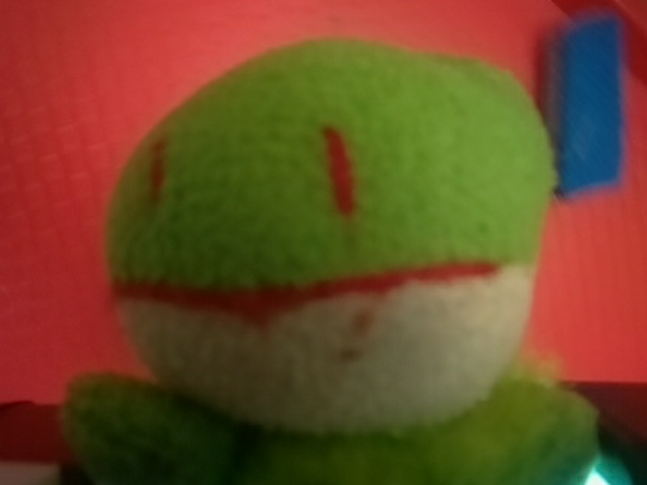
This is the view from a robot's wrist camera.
Query: So how far is the point at (121, 135) from the blue block seen at (588, 103), in centimetres? A rough figure will do. Spell it out.
Result: Nineteen centimetres
